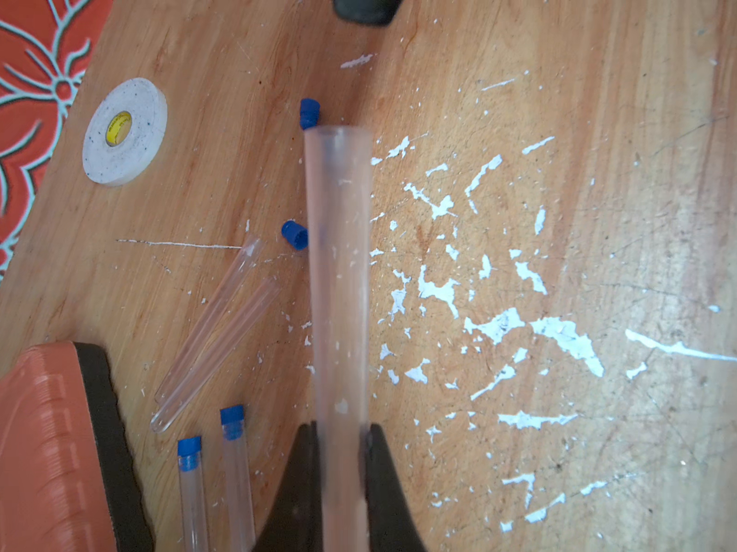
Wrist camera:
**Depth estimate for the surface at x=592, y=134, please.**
0.193 m

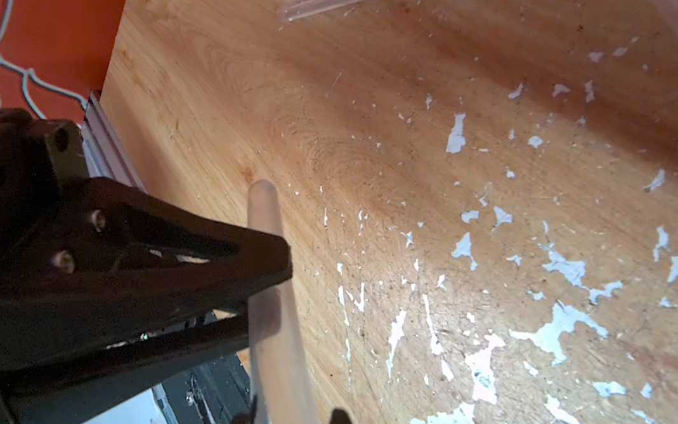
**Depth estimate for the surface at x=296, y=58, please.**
0.305 m

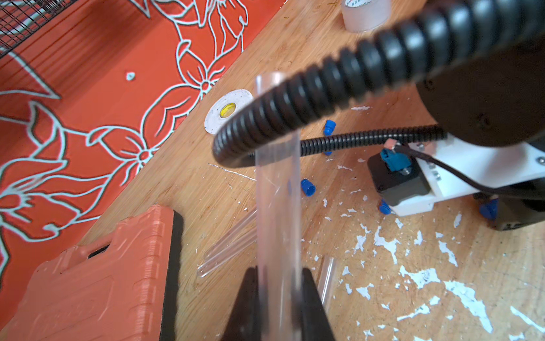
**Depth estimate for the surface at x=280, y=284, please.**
0.074 m

